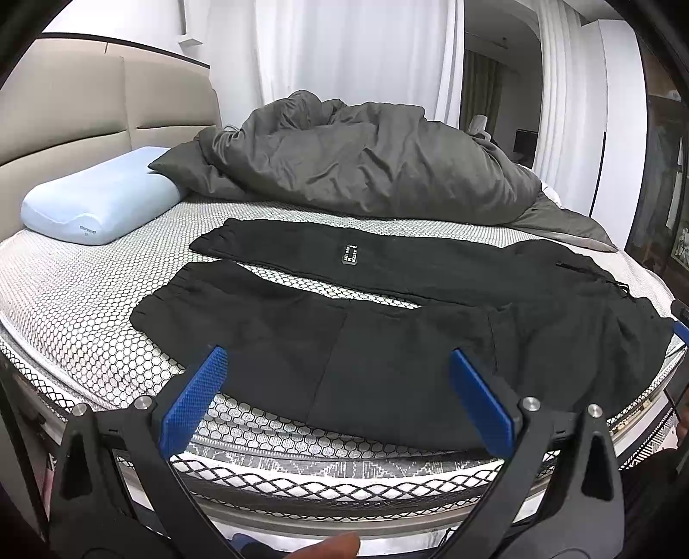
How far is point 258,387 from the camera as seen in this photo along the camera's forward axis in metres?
0.195

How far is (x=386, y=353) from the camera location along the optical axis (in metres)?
0.235

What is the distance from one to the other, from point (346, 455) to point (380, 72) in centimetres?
250.0

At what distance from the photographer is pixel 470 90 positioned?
3.161 meters

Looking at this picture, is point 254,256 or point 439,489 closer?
point 439,489

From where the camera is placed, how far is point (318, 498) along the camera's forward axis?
156 millimetres

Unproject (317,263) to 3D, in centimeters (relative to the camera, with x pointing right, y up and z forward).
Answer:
(-3.4, 2.0, 43.3)

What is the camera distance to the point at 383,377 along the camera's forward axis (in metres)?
0.211

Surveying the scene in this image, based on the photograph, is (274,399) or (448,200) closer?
(274,399)

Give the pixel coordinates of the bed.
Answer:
[86, 293]

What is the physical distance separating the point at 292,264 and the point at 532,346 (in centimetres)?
36.5

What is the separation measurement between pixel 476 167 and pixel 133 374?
0.902 metres

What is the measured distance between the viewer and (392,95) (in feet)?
6.203

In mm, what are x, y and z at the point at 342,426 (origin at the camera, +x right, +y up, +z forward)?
(3, -111, 173)

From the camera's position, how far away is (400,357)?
232mm

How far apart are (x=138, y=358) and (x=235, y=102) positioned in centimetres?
245.2

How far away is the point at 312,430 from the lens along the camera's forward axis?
0.193 m

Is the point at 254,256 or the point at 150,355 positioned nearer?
the point at 150,355
